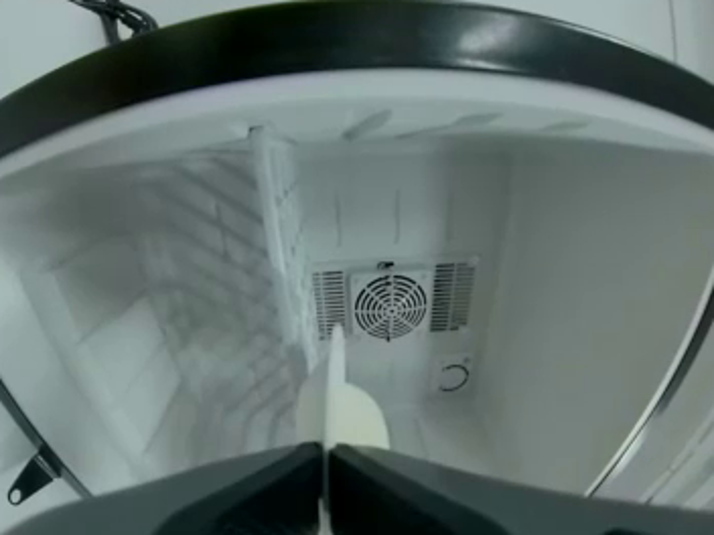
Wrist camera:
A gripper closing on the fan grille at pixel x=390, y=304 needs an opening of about 79 millimeters.
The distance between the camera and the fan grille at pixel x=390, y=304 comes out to 323 millimeters.
